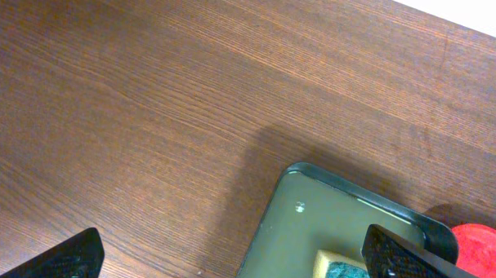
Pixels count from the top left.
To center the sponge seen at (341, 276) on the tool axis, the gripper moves 4.1 inches to the right and 6.1 inches down.
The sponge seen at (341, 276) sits 8.5 inches from the gripper's fingertips.
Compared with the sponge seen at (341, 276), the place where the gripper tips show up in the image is higher.
